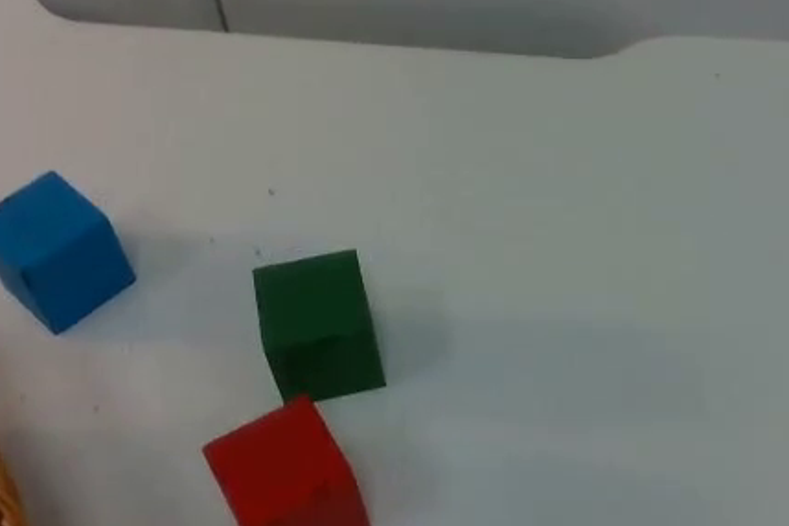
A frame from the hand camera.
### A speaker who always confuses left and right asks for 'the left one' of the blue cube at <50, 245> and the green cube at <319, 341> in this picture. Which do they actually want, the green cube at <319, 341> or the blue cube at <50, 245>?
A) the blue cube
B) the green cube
B)

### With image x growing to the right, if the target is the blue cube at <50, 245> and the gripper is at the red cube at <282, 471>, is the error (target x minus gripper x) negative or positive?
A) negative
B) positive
A)

